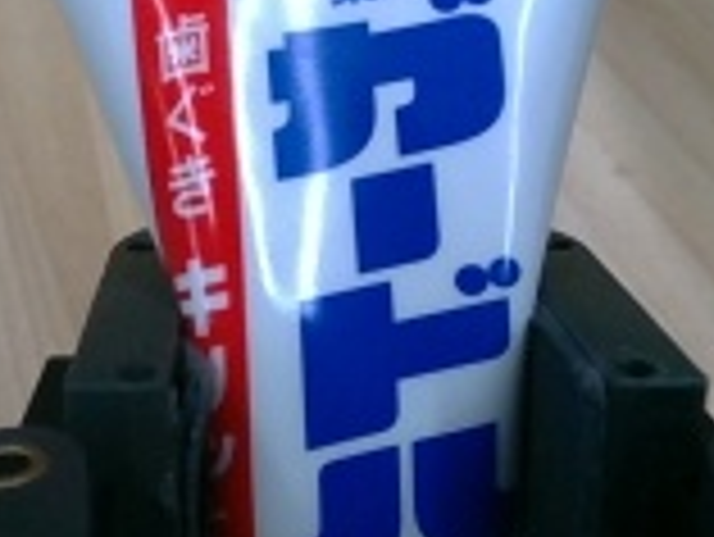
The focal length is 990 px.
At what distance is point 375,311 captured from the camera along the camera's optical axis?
0.267 ft

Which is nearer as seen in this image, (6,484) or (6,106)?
(6,484)

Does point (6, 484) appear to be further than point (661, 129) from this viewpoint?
No

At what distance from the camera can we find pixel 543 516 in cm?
8.7

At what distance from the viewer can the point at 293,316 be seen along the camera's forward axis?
0.080 m

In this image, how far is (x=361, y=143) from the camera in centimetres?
7.7

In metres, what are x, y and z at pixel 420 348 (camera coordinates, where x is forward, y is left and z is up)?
(0.083, -0.005, -0.007)

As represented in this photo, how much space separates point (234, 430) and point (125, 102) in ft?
0.094

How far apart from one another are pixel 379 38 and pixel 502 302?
0.025 m

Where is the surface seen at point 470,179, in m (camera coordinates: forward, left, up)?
(0.080, -0.009, 0.007)

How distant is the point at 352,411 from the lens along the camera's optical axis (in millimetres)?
83

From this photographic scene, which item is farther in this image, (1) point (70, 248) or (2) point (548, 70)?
(1) point (70, 248)

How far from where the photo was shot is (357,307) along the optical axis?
0.265 feet

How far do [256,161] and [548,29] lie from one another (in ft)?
0.082

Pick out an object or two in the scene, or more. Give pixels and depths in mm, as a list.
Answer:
- tube (370, 207): 78 mm

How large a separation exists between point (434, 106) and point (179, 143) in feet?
0.065

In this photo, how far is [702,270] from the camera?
0.204m

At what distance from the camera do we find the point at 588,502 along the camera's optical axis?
79mm
